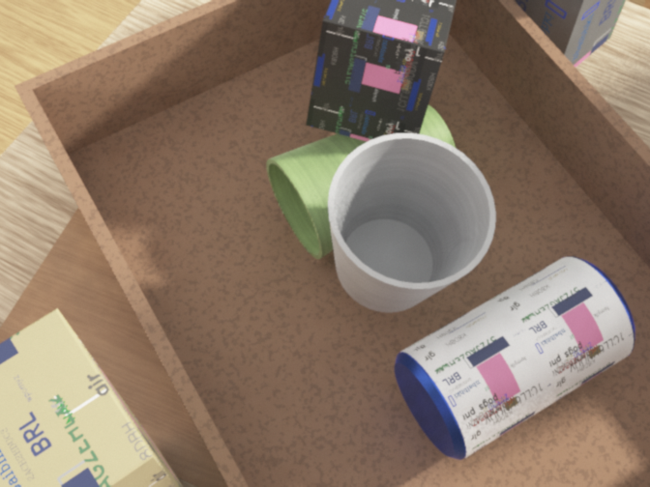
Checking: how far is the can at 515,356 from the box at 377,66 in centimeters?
Roughly 17.1 centimeters.

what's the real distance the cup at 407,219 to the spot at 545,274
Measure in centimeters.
Roughly 8.5 centimeters.

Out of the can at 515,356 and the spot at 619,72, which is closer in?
The can at 515,356.

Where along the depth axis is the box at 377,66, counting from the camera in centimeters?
Roughly 46.6 centimeters.

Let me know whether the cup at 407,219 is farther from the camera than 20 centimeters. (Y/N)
Y.

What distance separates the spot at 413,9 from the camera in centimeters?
Roughly 46.8 centimeters.

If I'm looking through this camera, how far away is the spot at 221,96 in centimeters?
Roughly 60.8 centimeters.

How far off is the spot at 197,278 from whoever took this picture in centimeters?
Roughly 54.2 centimeters.

